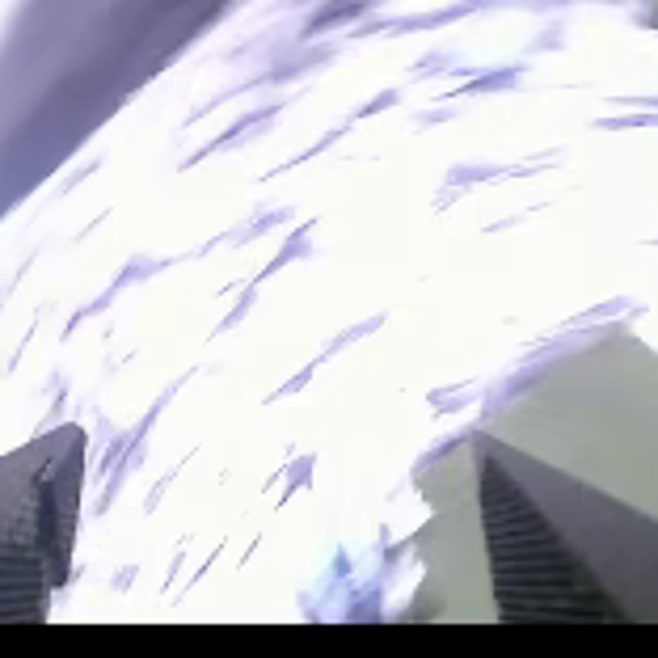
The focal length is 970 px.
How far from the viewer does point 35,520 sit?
0.15m

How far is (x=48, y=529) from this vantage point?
0.15 meters

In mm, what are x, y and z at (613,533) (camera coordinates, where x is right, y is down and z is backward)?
(33, 24, -115)

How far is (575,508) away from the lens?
124 millimetres

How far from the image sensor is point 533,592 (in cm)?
12.9

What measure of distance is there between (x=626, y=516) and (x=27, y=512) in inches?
3.35

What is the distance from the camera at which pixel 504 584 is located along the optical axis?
0.14 meters

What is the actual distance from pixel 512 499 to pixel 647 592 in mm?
38

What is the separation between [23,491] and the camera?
0.14 metres

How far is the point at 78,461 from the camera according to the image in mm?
165

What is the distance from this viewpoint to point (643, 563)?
106 millimetres

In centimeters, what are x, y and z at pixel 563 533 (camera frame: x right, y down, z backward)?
(2.7, 2.4, -11.6)

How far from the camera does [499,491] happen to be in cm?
14.2

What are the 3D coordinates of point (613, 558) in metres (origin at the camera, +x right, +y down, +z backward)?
(0.030, 0.025, -0.107)
